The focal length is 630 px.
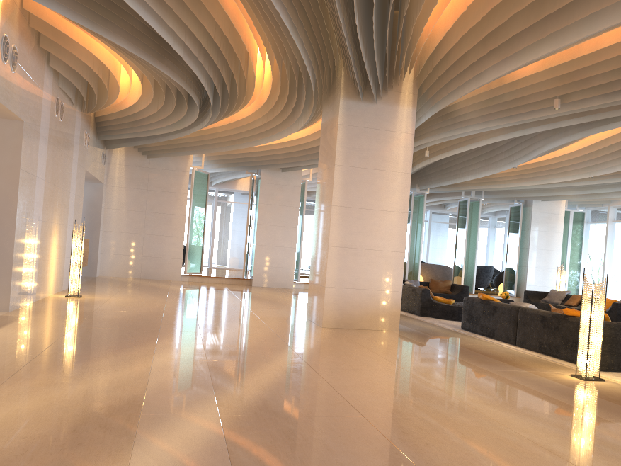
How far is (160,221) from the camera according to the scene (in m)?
18.7

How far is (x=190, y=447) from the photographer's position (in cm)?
345

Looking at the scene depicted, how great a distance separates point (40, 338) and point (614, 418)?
5622 mm

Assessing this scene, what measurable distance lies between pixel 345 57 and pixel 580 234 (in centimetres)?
1637

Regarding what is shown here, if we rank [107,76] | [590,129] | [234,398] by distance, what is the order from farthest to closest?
[107,76] → [590,129] → [234,398]

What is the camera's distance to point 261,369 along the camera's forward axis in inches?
231

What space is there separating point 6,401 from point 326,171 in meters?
6.79

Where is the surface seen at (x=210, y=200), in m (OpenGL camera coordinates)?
(-4.12, 1.32, -26.34)

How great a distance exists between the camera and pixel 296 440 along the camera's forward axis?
12.2ft

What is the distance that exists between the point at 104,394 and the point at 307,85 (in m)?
8.34

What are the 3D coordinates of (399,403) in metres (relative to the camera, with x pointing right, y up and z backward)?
(0.70, -1.33, -4.84)

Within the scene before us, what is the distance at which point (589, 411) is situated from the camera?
499 cm

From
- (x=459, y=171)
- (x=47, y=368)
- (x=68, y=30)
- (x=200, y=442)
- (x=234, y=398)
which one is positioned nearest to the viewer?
(x=200, y=442)

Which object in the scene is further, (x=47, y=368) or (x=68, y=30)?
(x=68, y=30)

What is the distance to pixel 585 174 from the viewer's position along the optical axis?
15159 millimetres

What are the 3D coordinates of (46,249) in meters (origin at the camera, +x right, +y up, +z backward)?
(-4.45, -0.29, -10.86)

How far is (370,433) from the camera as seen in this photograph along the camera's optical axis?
396 cm

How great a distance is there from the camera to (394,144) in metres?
9.85

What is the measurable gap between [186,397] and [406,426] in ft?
5.27

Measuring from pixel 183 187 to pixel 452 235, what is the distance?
46.4 feet

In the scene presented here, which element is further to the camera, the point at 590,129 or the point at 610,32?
the point at 590,129

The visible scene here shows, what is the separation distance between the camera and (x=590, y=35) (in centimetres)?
666

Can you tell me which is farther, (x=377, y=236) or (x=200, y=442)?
(x=377, y=236)
